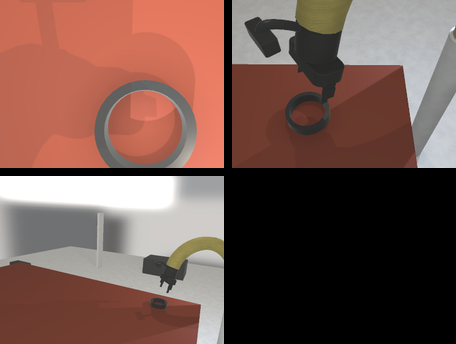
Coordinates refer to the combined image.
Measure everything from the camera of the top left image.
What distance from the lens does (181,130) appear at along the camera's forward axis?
22.4 centimetres

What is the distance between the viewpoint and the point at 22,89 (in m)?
0.25

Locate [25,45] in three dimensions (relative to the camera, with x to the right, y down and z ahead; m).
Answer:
(-0.089, -0.040, 0.250)

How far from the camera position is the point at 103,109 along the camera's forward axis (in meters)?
0.21

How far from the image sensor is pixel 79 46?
242mm

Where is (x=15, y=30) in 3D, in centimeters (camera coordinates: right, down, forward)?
(-9.9, -5.5, 25.2)

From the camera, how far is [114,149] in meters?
0.23

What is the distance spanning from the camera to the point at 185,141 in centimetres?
20.0

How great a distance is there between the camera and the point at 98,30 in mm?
240

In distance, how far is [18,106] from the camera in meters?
0.25

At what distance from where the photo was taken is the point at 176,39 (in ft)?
0.75
